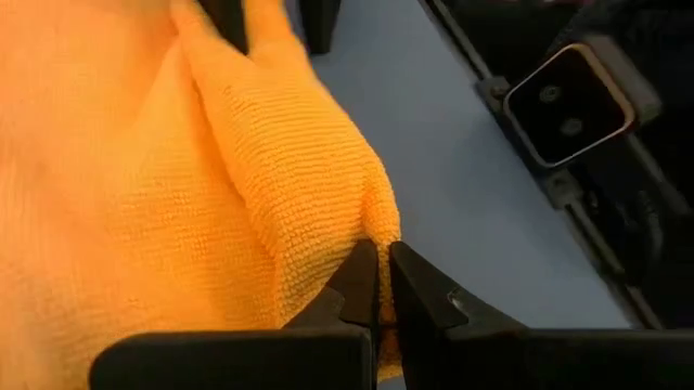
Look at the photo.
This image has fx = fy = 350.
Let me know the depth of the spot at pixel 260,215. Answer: 9.9 cm.
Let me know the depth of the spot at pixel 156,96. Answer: 12.2 cm.
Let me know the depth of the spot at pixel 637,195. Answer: 15.2 cm.
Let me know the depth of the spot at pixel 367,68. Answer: 17.2 cm.
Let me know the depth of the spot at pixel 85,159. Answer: 10.8 cm.
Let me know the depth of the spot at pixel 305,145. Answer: 10.4 cm.
